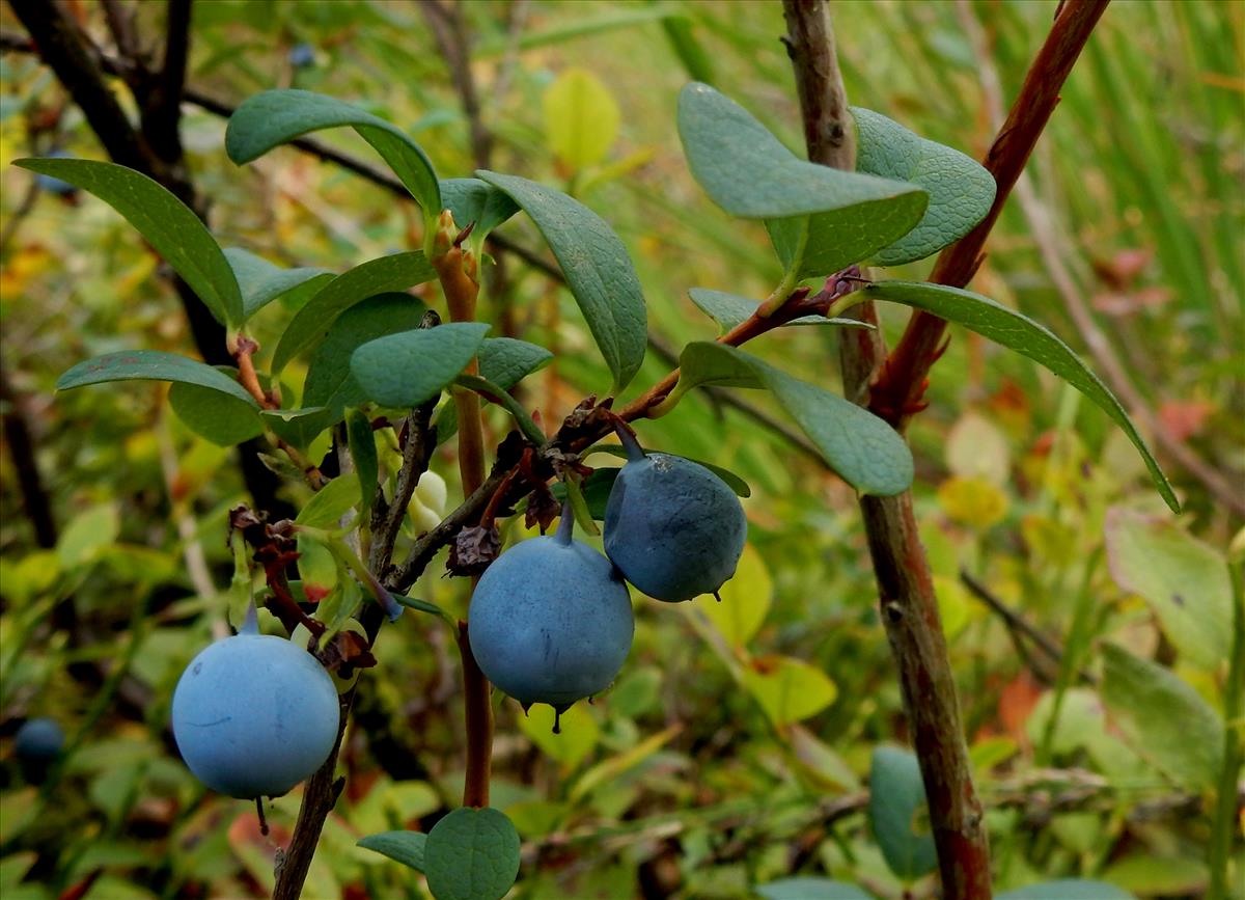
Prompt: Any idea how wide the ripe blueberry near (x=552, y=621) is? [millimetres]
Response: 9 millimetres

